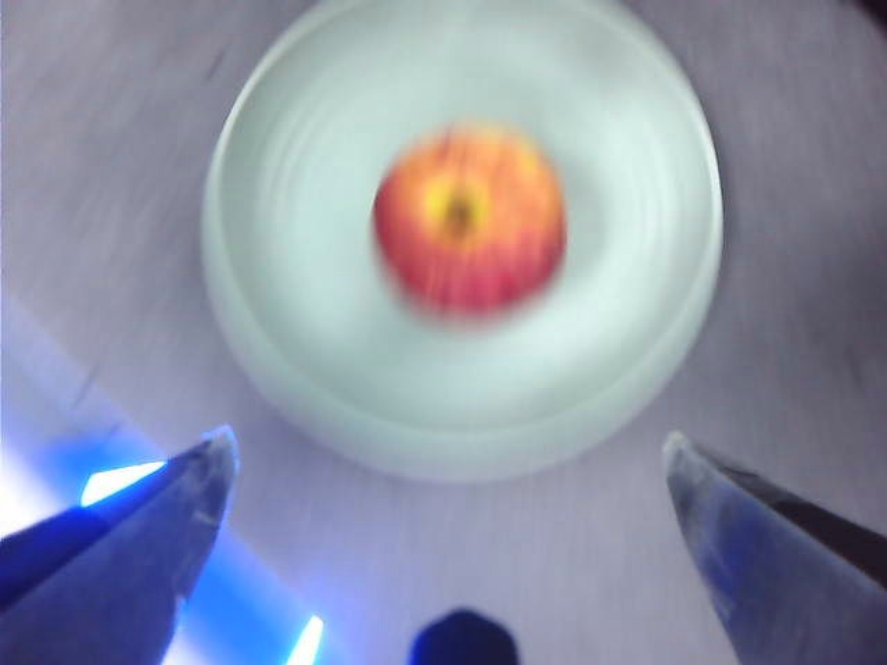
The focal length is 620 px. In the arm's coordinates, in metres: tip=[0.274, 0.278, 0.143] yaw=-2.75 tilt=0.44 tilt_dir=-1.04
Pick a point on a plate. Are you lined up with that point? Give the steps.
Plate: pixel (417, 395)
Where the gripper would land: (471, 412)
Gap right in the picture: about -0.023 m
Gap up in the picture: about 0.006 m
Picture right, in the arm's axes = (cos(yaw), sin(yaw)) = (cos(-2.75), sin(-2.75)) = (-0.924, -0.382)
Picture up, in the arm's axes = (-sin(yaw), cos(yaw)) = (0.382, -0.924)
Move = gap right * picture right + gap up * picture up = -0.023 * (-0.924, -0.382) + 0.006 * (0.382, -0.924) = (0.024, 0.003) m
Target = tip + move = (0.274, 0.278) + (0.024, 0.003) = (0.298, 0.281) m
Length of the move = sqrt(0.024^2 + 0.003^2) = 0.024 m
Lined up (within 0.02 m)? 0.024 >= 0.02, so no
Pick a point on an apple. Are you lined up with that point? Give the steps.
Apple: pixel (469, 201)
Where the gripper would land: (471, 412)
Gap right in the picture: about 0.000 m
Gap up in the picture: about 0.071 m
Picture right, in the arm's axes = (cos(yaw), sin(yaw)) = (cos(-2.75), sin(-2.75)) = (-0.924, -0.382)
Picture up, in the arm's axes = (-sin(yaw), cos(yaw)) = (0.382, -0.924)
Move = gap right * picture right + gap up * picture up = 0.000 * (-0.924, -0.382) + 0.071 * (0.382, -0.924) = (0.027, -0.066) m
Target = tip + move = (0.274, 0.278) + (0.027, -0.066) = (0.301, 0.212) m
Length of the move = sqrt(0.027^2 + (-0.066)^2) = 0.071 m
Lined up (within 0.02 m)? 0.071 >= 0.02, so no
